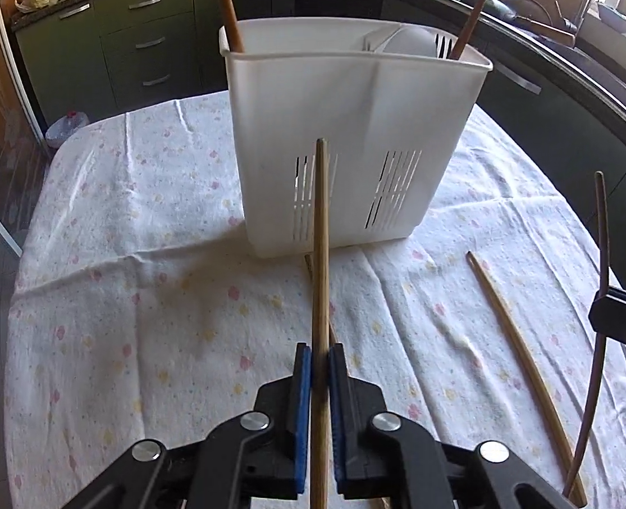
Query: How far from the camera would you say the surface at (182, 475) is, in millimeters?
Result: Somewhere near 62 mm.
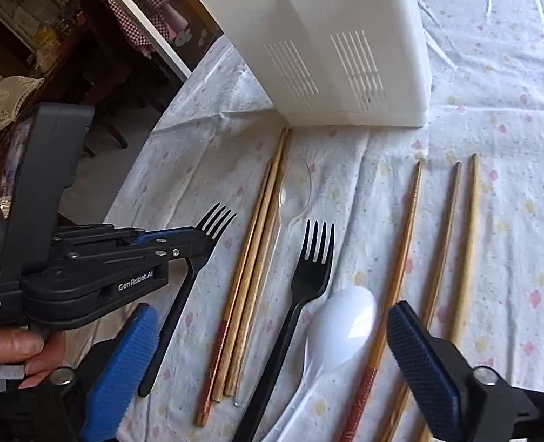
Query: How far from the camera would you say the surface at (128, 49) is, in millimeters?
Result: Somewhere near 1468 mm.
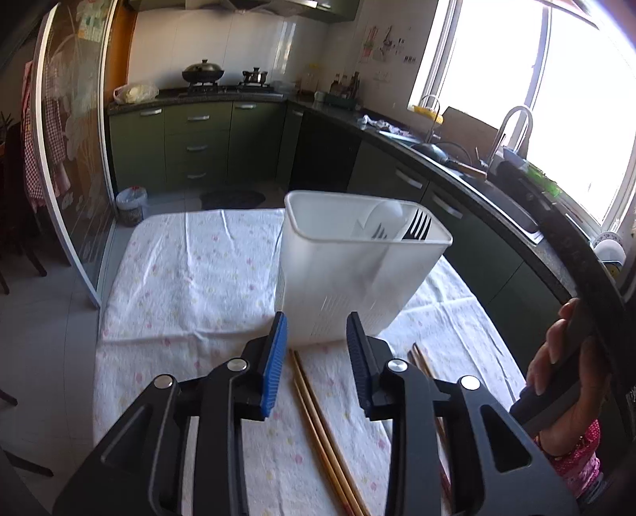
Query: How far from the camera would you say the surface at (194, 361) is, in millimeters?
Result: Somewhere near 219 mm.
